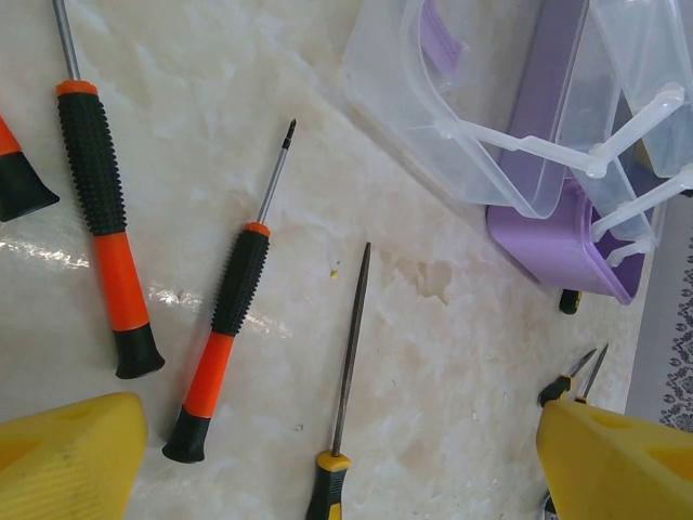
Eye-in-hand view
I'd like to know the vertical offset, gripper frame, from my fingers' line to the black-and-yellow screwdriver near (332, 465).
Down: 4.5 in.

